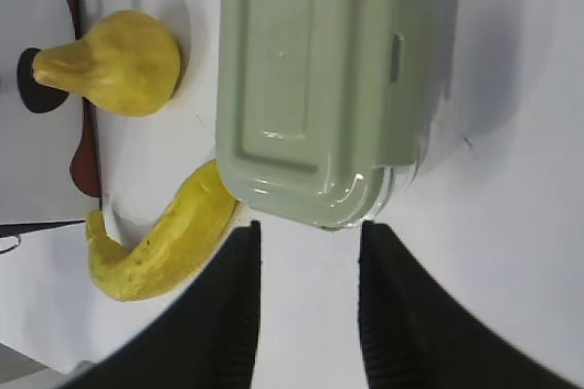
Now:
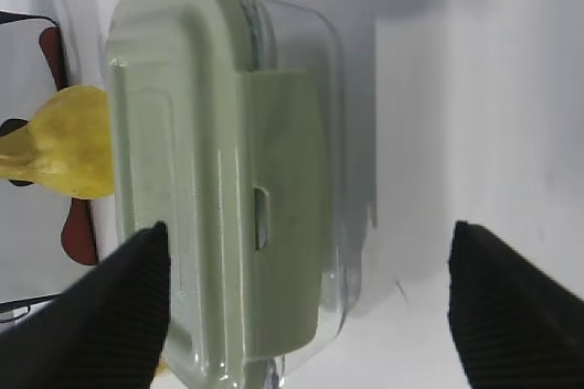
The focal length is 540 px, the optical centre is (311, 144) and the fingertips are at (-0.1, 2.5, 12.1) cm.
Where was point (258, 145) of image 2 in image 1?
[401, 1]
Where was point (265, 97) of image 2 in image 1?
out of view
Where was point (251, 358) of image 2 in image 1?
[378, 165]
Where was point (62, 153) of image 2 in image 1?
[120, 64]
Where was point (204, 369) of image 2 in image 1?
[327, 189]
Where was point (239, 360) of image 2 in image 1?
[367, 168]
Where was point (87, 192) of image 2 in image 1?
[131, 106]
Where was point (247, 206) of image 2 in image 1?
[388, 47]
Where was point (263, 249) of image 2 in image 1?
[395, 82]
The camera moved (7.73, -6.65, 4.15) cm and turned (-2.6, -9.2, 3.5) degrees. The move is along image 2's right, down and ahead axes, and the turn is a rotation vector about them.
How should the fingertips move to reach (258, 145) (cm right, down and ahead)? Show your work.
In image 1: (401, 1)
Lens distortion: small
Without the rotation = (401, 1) rotated by (2.6, 9.2, -3.5) degrees = (485, -40)
Disparity in x = 485 - 258 = 227 px
Pixels from centre = 485 - 311 = 174 px
Depth = (focal length × move right - pixels from centre × move ahead) / disparity = (540 × 7.73 - 174 × 4.15) / 227 = (4174.2 - 722.1) / 227 = 3452.1 / 227 = 15.2 cm
Right of the camera = (x - centre x) × depth / focal length = (258 - 311) × 15.2 / 540 = -1.5 cm
Down from the camera = (y - centre y) × depth / focal length = (145 - 144) × 15.2 / 540 = 0.0 cm
Offset = (right, down, depth) - fingertips = (-1.5, 0.0, 15.2) - (-0.1, 2.5, 12.1) = (-1.4, -2.5, 3.1) cm
Would the fingertips close on that exact spot? no
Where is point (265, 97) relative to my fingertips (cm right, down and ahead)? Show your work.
In image 1: out of view, so can't triangulate
Depth by eye ≈ 15.3 cm
Right of the camera = (x - centre x) × depth / focal length = (265 - 311) × 15.3 / 540 = -1.3 cm
Down from the camera = (y - centre y) × depth / focal length = (97 - 144) × 15.3 / 540 = -1.3 cm
Offset = (right, down, depth) - fingertips = (-1.3, -1.3, 15.3) - (-0.1, 2.5, 12.1) = (-1.2, -3.8, 3.2) cm
Would the fingertips close on that exact spot? no
